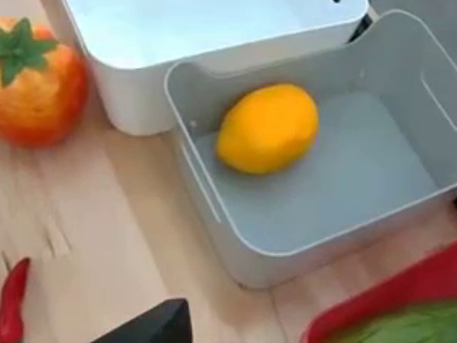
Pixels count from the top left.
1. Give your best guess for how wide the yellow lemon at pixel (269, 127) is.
0.073m
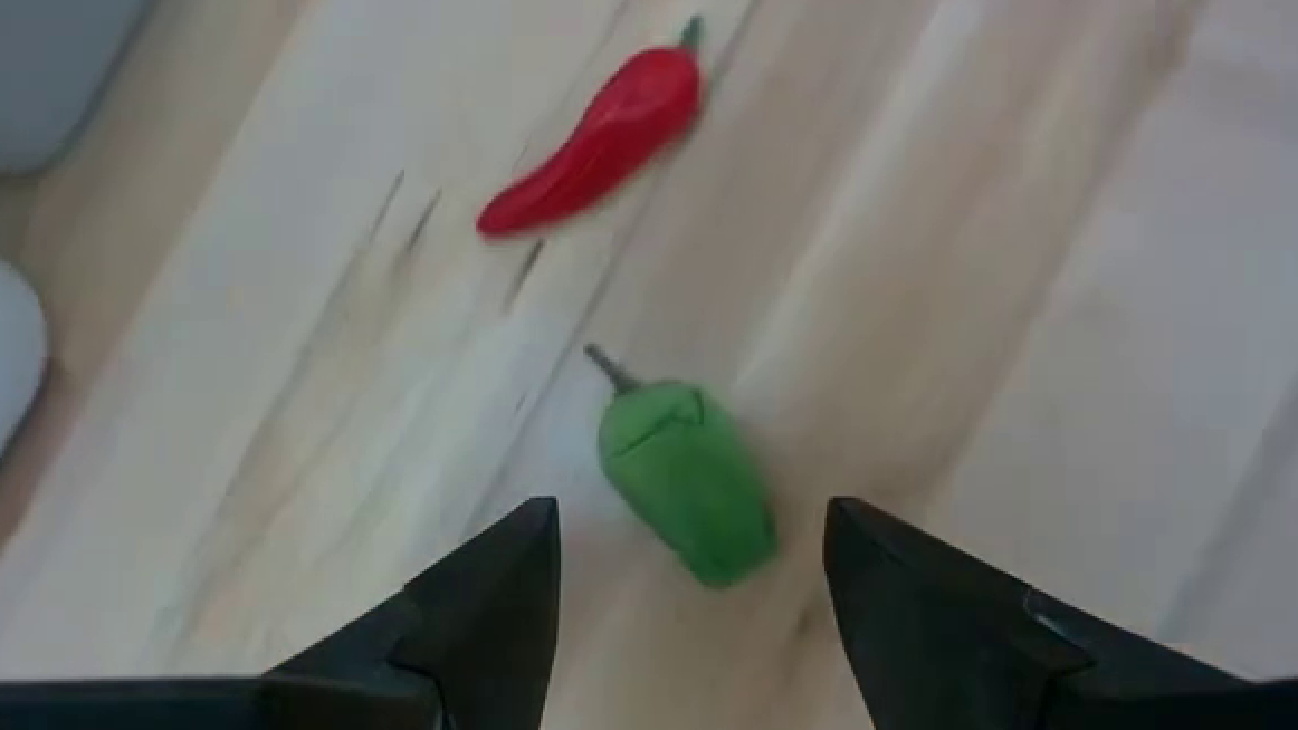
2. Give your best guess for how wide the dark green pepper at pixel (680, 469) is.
0.023m
